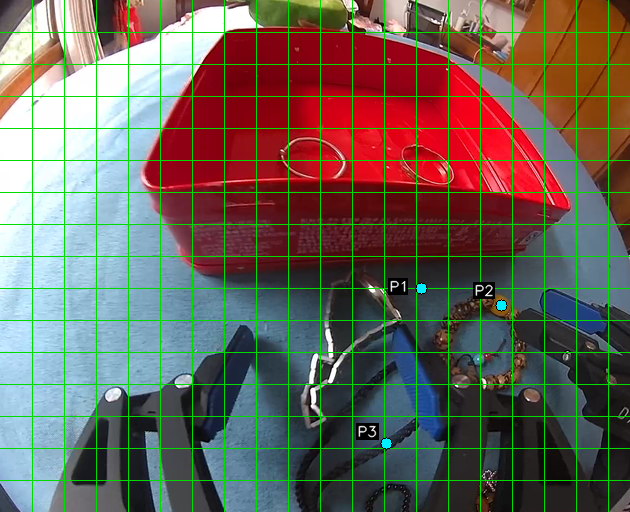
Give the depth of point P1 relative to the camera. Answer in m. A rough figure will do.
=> 0.14 metres
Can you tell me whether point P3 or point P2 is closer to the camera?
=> point P3
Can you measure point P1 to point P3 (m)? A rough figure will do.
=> 0.09 metres
